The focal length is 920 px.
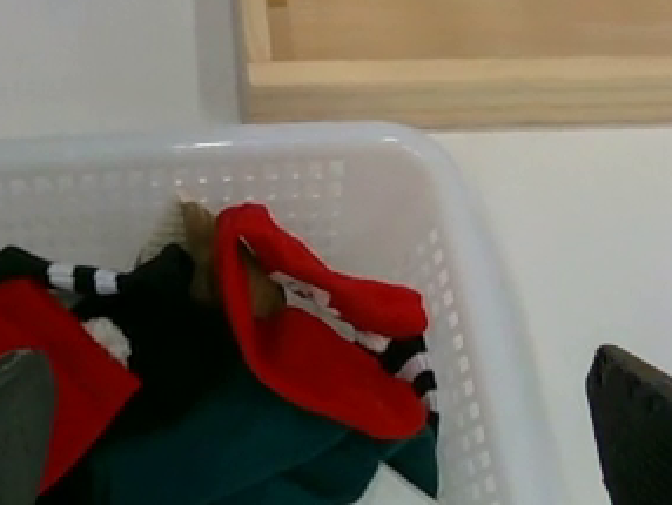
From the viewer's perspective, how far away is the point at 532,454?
1.210 feet

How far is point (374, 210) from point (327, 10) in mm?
188

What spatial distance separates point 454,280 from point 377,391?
0.059 metres

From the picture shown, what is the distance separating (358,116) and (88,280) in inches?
8.52

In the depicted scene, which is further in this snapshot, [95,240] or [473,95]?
[473,95]

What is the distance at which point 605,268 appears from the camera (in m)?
0.528

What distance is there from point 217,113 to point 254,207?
0.515 feet

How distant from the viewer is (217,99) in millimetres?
547

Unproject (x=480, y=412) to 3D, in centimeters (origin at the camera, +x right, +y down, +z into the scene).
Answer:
(5.9, 6.6, 38.0)

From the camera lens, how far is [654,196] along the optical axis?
21.81 inches

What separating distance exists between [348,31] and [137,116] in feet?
0.471

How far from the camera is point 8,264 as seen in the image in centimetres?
37.5

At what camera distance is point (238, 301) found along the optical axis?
364 millimetres

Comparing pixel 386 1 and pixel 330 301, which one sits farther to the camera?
pixel 386 1

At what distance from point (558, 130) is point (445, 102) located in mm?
83

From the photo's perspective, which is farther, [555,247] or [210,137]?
[555,247]

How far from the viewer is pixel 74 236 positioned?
17.04 inches

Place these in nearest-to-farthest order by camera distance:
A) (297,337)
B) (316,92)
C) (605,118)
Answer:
(297,337), (316,92), (605,118)

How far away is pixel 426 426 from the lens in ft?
1.299

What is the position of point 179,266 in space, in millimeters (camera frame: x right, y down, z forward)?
(-68, 6, 398)

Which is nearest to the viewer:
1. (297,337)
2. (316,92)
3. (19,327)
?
(19,327)

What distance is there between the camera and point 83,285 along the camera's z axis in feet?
1.211

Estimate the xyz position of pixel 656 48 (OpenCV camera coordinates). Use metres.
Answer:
(0.208, -0.133, 0.601)
